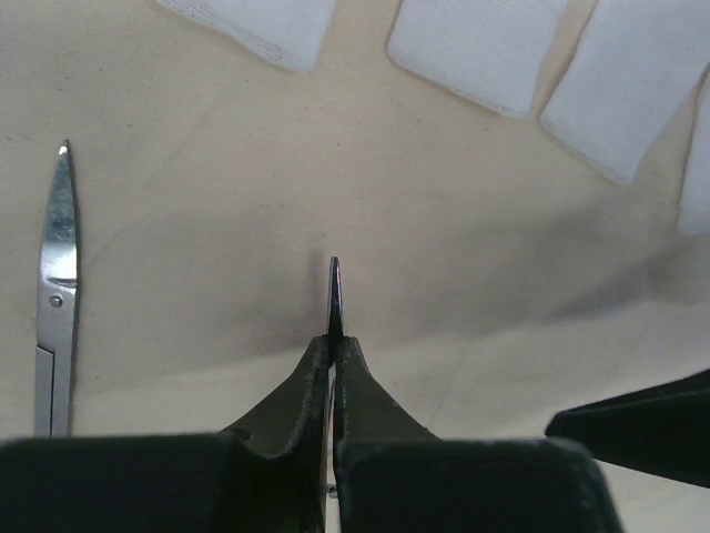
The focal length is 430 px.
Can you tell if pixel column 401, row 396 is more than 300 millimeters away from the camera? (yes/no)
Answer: No
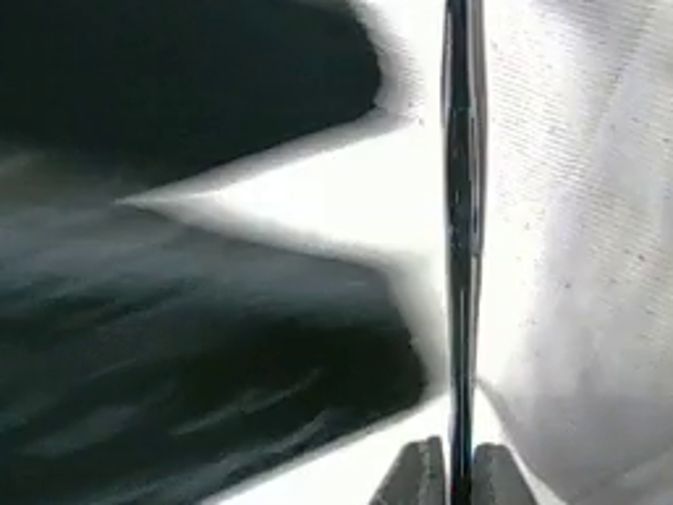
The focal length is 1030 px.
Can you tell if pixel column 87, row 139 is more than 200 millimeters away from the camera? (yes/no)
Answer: No
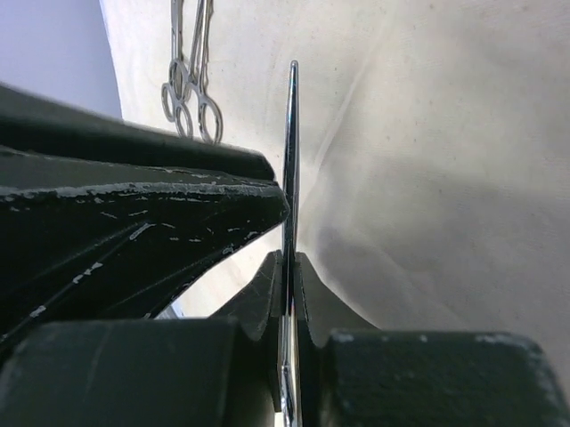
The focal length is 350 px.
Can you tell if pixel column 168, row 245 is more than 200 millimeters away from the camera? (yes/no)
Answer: No
